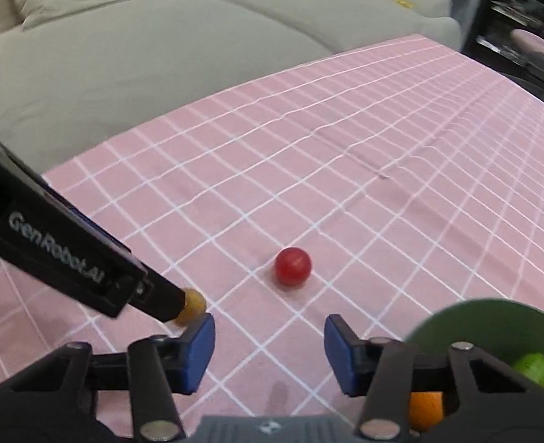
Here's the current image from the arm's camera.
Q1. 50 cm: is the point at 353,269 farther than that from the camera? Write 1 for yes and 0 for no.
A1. 0

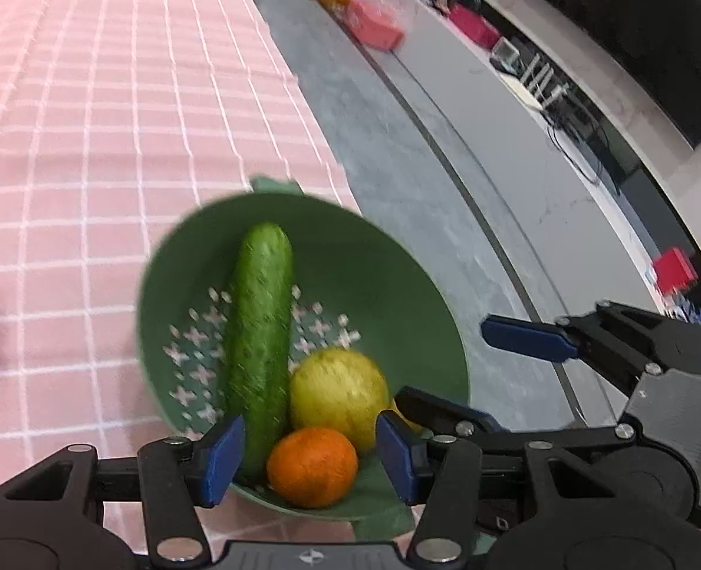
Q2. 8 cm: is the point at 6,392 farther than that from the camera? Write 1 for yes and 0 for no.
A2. 1

